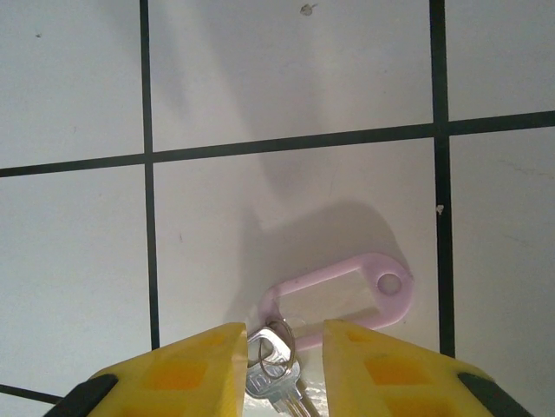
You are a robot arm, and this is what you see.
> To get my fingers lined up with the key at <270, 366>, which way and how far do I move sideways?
Left 4 millimetres.
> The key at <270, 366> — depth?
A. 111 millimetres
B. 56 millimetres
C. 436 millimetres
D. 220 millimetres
A
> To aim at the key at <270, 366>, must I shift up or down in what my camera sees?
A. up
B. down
B
